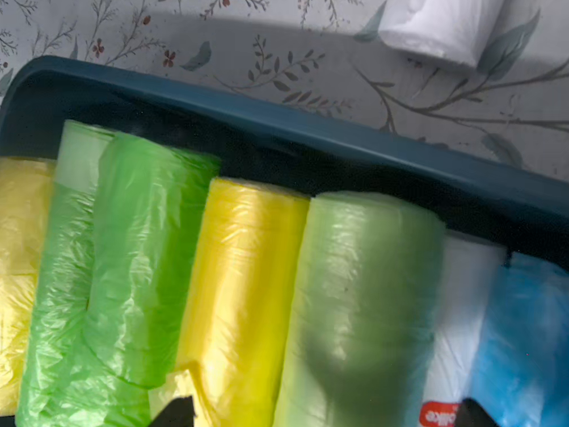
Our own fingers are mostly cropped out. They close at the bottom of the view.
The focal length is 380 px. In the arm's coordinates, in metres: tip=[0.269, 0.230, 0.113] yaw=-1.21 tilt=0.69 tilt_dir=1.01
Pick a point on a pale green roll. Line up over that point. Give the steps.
Pale green roll: at (359, 311)
Going straight down, the gripper lands at: (354, 397)
Offset right in the image: about 0.001 m
Offset up in the image: about 0.023 m
Image right, in the arm's axes = (cos(yaw), sin(yaw)) = (cos(-1.21), sin(-1.21)) = (0.353, -0.936)
Image up, in the arm's axes = (-sin(yaw), cos(yaw)) = (0.936, 0.353)
Move = offset right * image right + offset up * image up = 0.001 * (0.353, -0.936) + 0.023 * (0.936, 0.353) = (0.022, 0.007) m
Target = tip + move = (0.269, 0.230) + (0.022, 0.007) = (0.291, 0.237) m
Length of the move = sqrt(0.022^2 + 0.007^2) = 0.023 m
Already lined up (within 0.02 m)? 0.023 >= 0.02, so no
